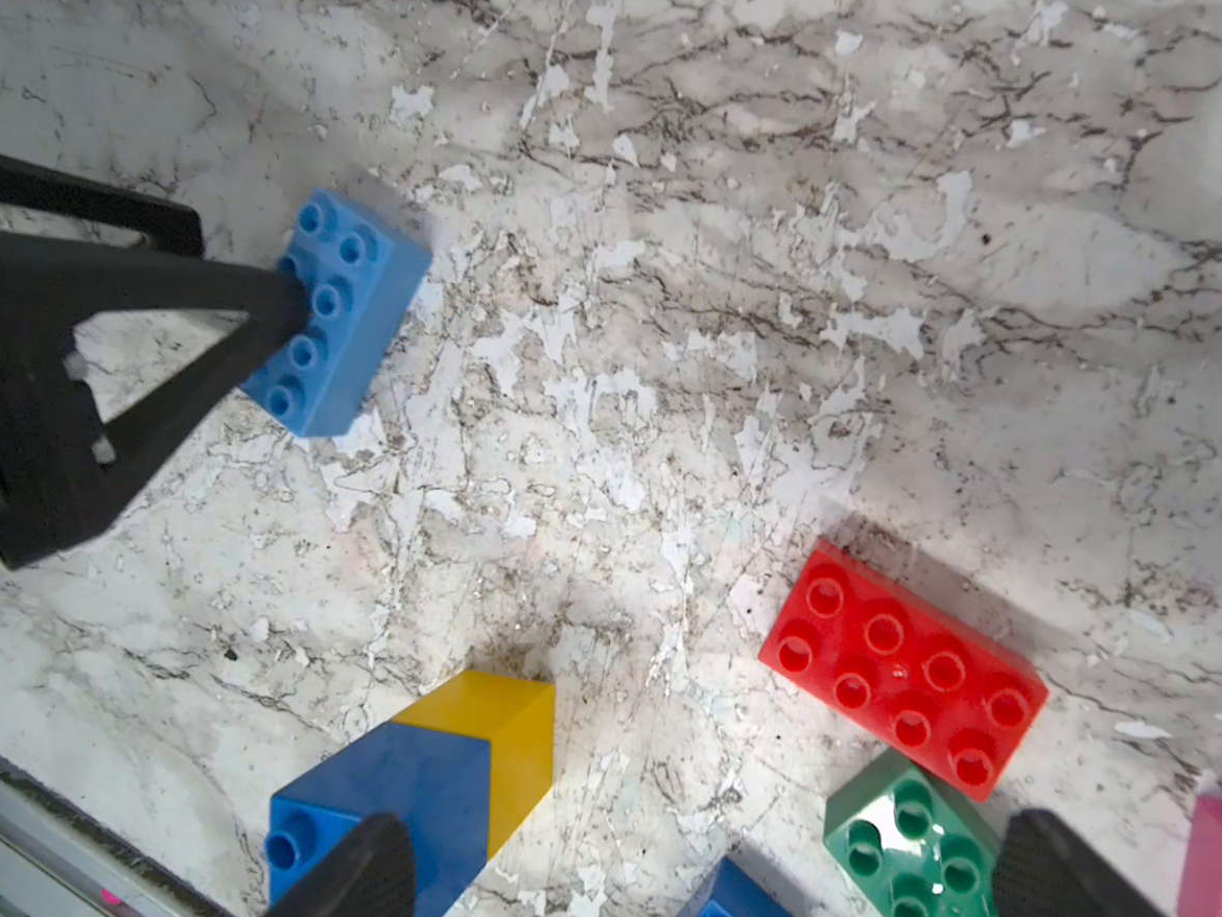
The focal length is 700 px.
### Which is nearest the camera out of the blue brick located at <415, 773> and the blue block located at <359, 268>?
The blue brick.

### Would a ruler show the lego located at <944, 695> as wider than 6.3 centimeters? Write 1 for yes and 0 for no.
0

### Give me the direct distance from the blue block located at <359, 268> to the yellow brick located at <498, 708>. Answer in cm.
~12.2 centimeters.

